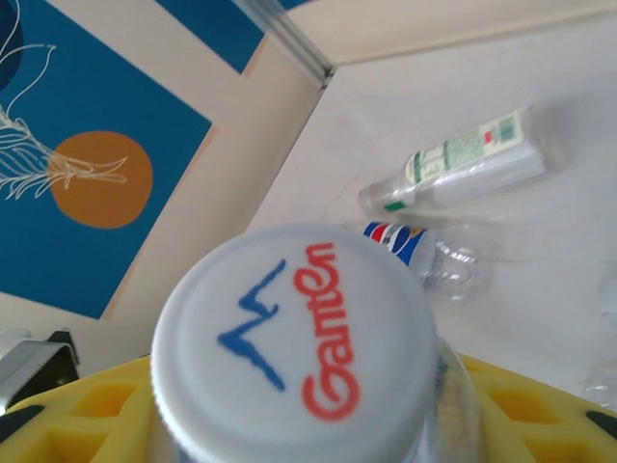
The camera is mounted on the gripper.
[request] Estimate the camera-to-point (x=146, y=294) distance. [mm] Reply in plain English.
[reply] It's roughly 701 millimeters from the lens.
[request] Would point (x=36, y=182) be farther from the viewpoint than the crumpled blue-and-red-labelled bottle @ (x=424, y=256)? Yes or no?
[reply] Yes.
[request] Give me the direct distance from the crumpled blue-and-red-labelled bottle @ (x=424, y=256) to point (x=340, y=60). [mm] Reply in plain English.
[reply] Looks like 534 millimeters.
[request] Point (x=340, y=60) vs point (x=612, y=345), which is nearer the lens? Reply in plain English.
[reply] Point (x=612, y=345) is closer to the camera.
